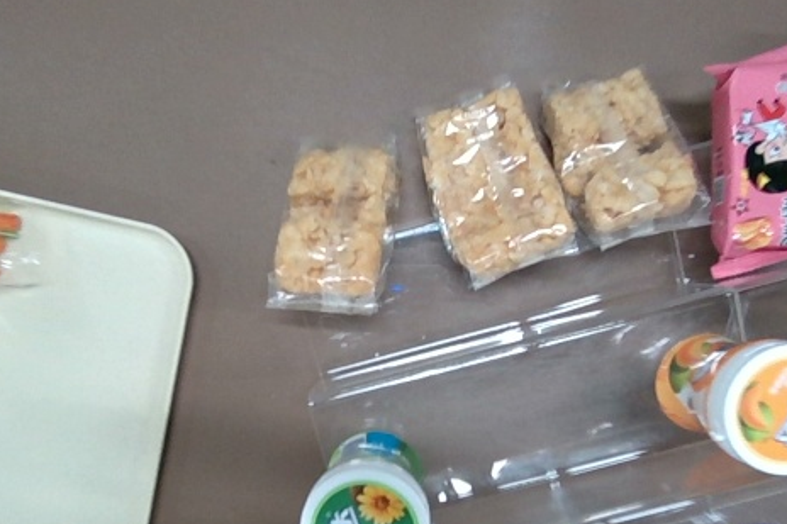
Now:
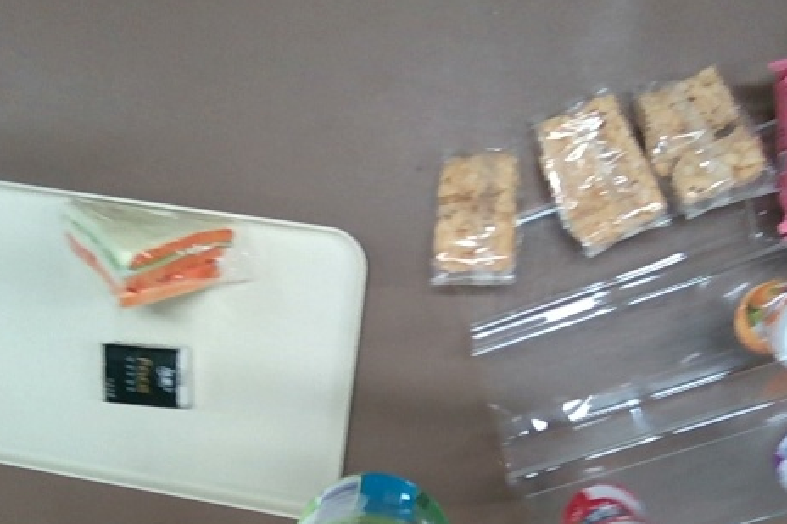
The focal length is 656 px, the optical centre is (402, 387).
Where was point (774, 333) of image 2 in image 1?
[707, 402]
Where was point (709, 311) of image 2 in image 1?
[624, 368]
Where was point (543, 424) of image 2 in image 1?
hidden
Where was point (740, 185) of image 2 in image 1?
[666, 214]
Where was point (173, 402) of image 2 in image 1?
out of view
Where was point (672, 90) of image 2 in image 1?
[589, 92]
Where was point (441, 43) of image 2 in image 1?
[309, 6]
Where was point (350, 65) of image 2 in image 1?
[191, 20]
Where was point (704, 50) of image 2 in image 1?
[630, 51]
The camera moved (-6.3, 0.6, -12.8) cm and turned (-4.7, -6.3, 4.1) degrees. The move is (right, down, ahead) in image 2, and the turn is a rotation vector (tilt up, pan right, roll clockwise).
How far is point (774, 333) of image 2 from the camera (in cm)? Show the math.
Same point in image 1: (707, 402)
Lens distortion: small
With the camera's turn undone = (707, 402) rotated by (4.7, 6.3, -4.1) degrees = (799, 321)
Shift in x = 799 - 774 = 25 px
Pixels from centre = 799 - 402 = 397 px
Depth = (focal length * move right - pixels from centre * move ahead) / shift = (656 * (-6.3) - 397 * (-12.8)) / 25 = (-4132.8 - (-5081.6)) / 25 = 948.8 / 25 = 38.0 cm
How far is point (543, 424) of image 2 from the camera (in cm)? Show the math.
Same point in image 1: hidden, so can't triangulate
Depth by eye ≈ 57.2 cm
